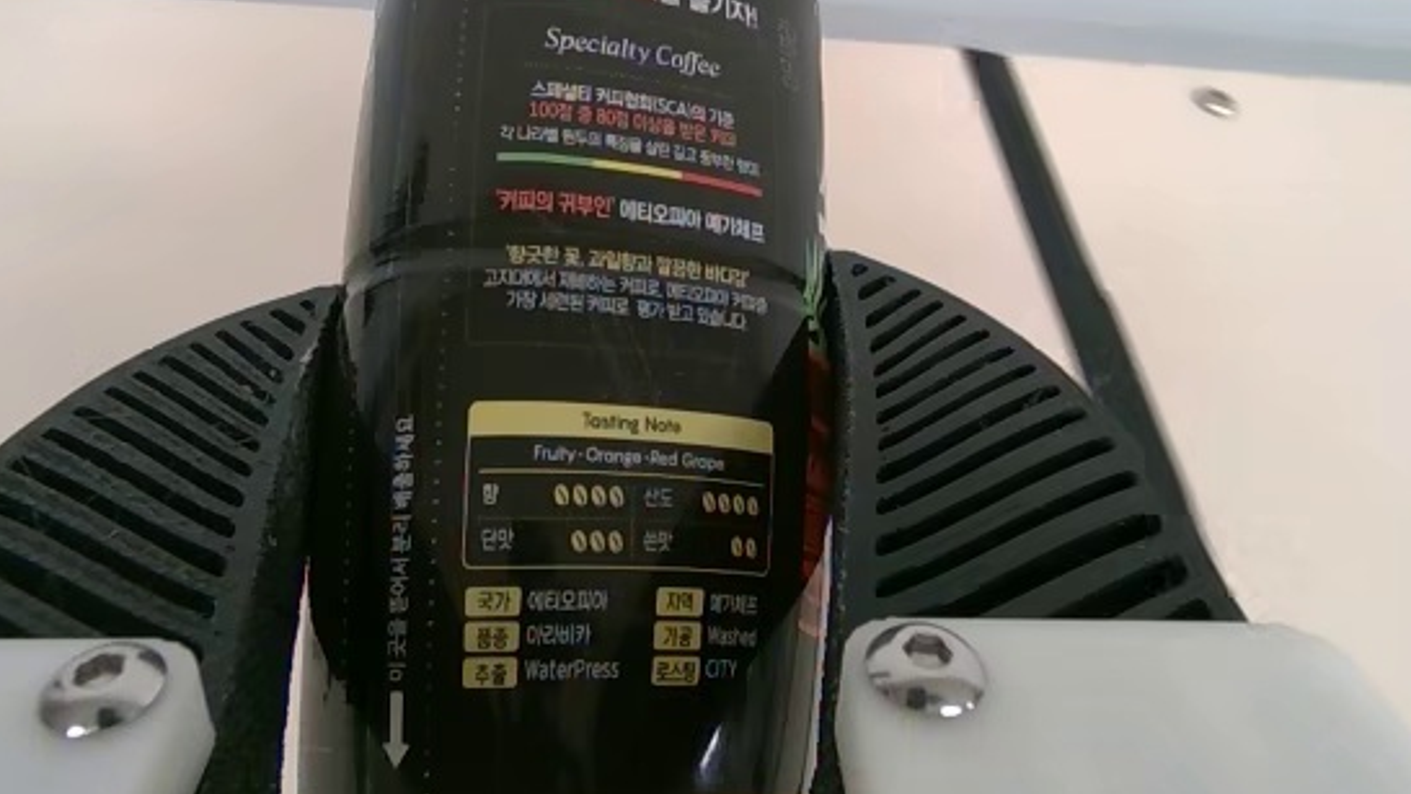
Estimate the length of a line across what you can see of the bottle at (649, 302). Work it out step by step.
Real size ≈ 5.0 cm
Endpoints: (348, 286), (817, 312)
Size in the image = √((817 − 348)² + (312 − 286)²) = 470 px
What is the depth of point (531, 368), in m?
0.10
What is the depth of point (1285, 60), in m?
0.46
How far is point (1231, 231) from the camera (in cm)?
33.6
